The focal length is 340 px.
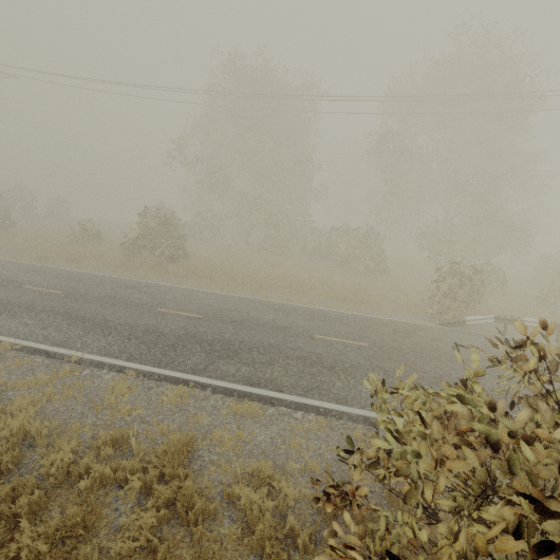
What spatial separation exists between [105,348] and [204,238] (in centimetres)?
2567

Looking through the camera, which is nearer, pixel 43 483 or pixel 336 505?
pixel 336 505

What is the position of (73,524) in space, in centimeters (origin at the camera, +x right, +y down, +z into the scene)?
(-264, 311, 468)

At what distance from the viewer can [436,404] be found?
375 cm

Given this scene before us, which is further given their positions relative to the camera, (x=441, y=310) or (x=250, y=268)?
(x=250, y=268)

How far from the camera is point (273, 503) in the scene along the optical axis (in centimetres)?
485

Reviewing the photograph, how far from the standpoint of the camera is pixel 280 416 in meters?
7.57

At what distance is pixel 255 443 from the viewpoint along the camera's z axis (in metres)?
6.74

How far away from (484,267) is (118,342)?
14789 mm

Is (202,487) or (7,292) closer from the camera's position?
(202,487)

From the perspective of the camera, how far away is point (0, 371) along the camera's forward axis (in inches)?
329

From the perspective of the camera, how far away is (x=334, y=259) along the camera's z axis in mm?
27805

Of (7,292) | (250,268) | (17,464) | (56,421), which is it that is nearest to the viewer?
(17,464)

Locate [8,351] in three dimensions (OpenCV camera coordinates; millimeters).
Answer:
(-7032, 1817, 9229)

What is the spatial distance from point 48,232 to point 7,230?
2.48 metres

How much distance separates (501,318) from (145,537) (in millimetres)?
14124

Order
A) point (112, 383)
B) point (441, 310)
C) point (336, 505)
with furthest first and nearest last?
point (441, 310)
point (112, 383)
point (336, 505)

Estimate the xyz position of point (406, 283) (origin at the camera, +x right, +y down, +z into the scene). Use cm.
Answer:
(809, 19, 2138)

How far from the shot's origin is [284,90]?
2668 cm

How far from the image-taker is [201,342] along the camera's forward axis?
33.7 feet

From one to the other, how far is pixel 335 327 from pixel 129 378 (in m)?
6.95

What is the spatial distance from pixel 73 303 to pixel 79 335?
2895 mm

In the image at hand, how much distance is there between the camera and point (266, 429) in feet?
23.4
